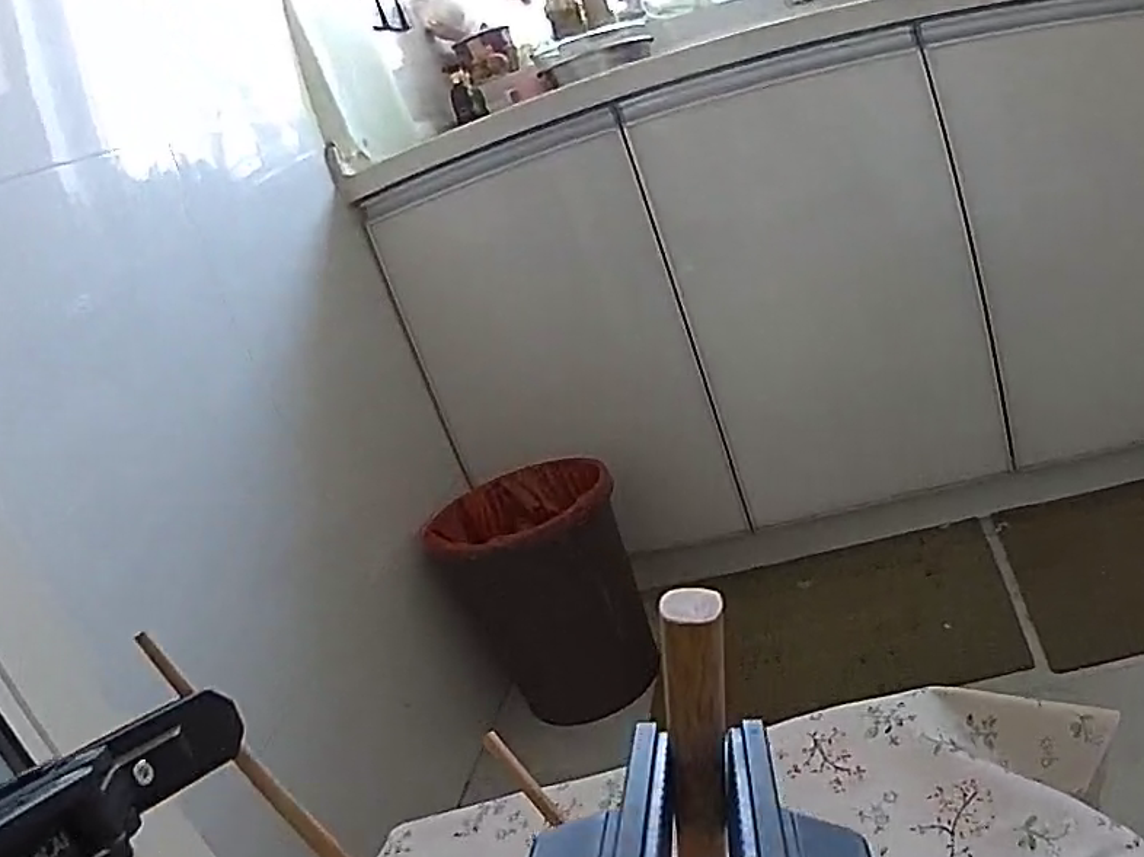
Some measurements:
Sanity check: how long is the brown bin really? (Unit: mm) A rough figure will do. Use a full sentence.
The estimated length of the brown bin is 369 millimeters.
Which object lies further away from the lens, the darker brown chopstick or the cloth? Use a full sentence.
In terms of distance to the camera, between the darker brown chopstick and the cloth the larger belongs to the cloth.
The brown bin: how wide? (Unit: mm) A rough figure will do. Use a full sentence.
The span of the brown bin from edge to edge is 233 millimeters.
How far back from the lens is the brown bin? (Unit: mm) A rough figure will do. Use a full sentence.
From the viewpoint of this photo, the brown bin is 1093 millimeters away.
